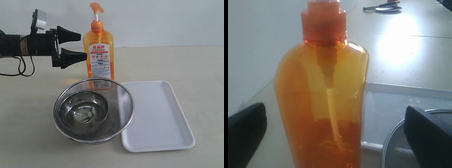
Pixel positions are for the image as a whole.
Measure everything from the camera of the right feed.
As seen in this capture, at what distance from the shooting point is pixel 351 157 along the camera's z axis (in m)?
0.279

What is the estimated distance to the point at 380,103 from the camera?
0.384 meters

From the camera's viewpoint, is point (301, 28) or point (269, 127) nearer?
point (269, 127)

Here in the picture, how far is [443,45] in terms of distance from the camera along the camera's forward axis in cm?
64.9

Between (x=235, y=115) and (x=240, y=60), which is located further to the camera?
(x=240, y=60)

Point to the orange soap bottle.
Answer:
(322, 104)

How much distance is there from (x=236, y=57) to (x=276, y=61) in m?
0.130

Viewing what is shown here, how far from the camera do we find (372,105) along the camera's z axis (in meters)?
0.380

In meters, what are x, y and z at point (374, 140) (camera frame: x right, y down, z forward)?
(0.061, 0.113, 0.305)

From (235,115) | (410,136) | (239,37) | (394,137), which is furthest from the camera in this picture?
(239,37)

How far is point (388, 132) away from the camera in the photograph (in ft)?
1.045

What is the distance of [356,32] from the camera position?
819 mm

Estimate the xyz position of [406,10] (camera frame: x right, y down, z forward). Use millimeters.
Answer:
(459, -451, 1191)

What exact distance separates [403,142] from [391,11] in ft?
3.546

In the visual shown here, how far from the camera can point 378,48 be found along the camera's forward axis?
65.2cm

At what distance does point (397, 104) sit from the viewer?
381mm

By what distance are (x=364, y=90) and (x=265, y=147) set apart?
0.801 feet

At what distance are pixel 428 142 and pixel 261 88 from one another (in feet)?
1.370
